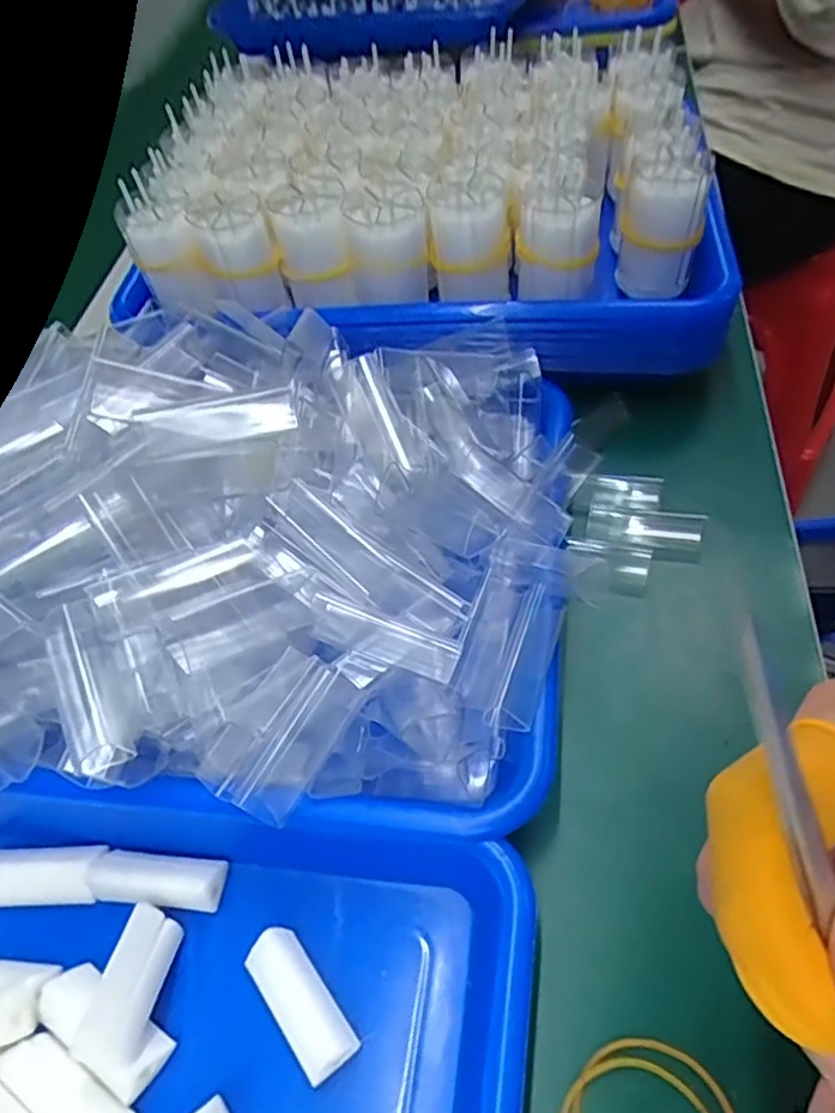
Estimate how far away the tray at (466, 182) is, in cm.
41.5
